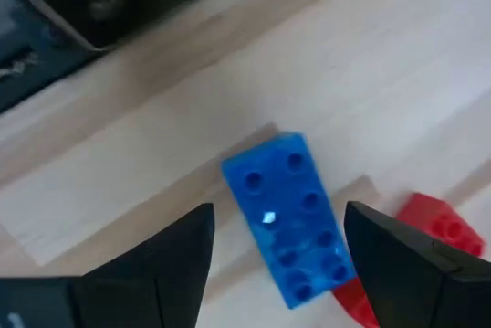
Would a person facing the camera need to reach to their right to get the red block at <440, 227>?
no
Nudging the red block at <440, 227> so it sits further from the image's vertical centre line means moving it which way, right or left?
right
